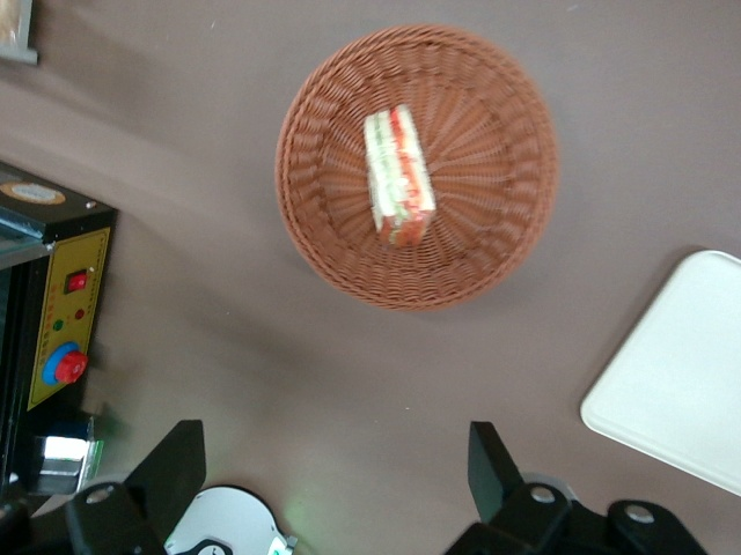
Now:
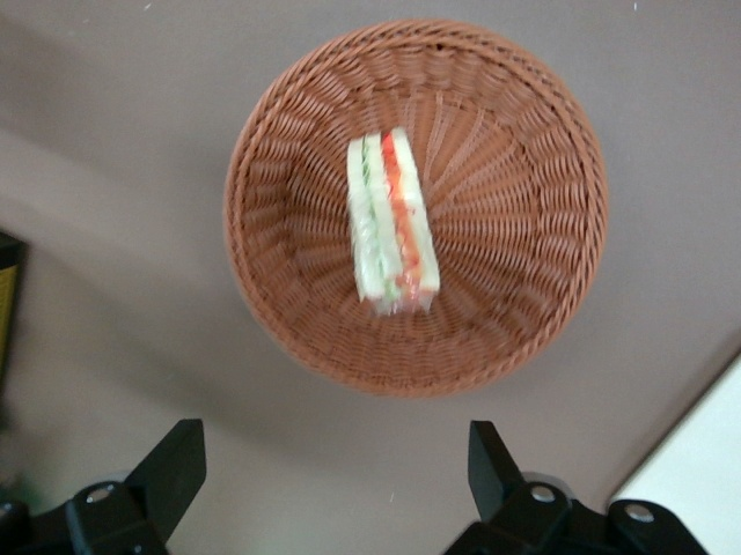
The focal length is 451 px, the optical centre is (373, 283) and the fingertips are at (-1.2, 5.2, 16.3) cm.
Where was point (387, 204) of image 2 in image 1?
[395, 156]
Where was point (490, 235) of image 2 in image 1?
[474, 183]
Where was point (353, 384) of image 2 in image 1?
[374, 300]
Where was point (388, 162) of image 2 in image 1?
[395, 128]
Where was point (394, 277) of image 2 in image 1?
[402, 202]
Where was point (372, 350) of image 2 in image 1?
[388, 277]
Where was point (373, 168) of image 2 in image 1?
[384, 133]
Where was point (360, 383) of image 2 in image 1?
[380, 299]
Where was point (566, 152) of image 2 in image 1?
[524, 116]
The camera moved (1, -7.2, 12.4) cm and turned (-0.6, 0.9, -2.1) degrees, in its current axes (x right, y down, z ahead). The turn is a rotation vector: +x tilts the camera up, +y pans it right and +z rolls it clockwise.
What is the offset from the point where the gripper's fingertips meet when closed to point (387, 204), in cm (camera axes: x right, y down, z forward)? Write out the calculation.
Same point in image 1: (395, 156)
Lens distortion: small
With the camera's turn undone = (395, 156) rotated by (0.6, -0.9, 2.1) degrees = (393, 152)
Shift in y = 152 - 204 = -52 px
Pixels from centre = 152 - 283 = -131 px
Depth = (focal length · move down - pixels from centre · move ahead) / shift = (451 · (-7.2) - (-131) · 12.4) / (-52) = (-3247.2 - (-1624.4)) / (-52) = -1622.8 / (-52) = 31.2 cm
Right of the camera = (x - centre x) · depth / focal length = (387 - 373) · 31.2 / 451 = 1.0 cm
Down from the camera = (y - centre y) · depth / focal length = (204 - 283) · 31.2 / 451 = -5.5 cm
From the fingertips = (right, down, depth) - fingertips = (1.0, -5.5, 31.2) - (-1.2, 5.2, 16.3) = (2.2, -10.7, 14.9) cm
Between the fingers? no
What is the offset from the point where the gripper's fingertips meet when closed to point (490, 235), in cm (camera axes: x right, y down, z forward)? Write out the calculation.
Same point in image 1: (474, 183)
Lens distortion: small
With the camera's turn undone = (474, 183) rotated by (0.6, -0.9, 2.1) degrees = (470, 182)
Shift in y = 182 - 235 = -53 px
Pixels from centre = 182 - 283 = -101 px
Depth = (focal length · move down - pixels from centre · move ahead) / shift = (451 · (-7.2) - (-101) · 12.4) / (-53) = (-3247.2 - (-1252.4)) / (-53) = -1994.8 / (-53) = 37.6 cm
Right of the camera = (x - centre x) · depth / focal length = (490 - 373) · 37.6 / 451 = 9.8 cm
Down from the camera = (y - centre y) · depth / focal length = (235 - 283) · 37.6 / 451 = -4.0 cm
From the fingertips = (right, down, depth) - fingertips = (9.8, -4.0, 37.6) - (-1.2, 5.2, 16.3) = (11.0, -9.2, 21.3) cm
Between the fingers? no
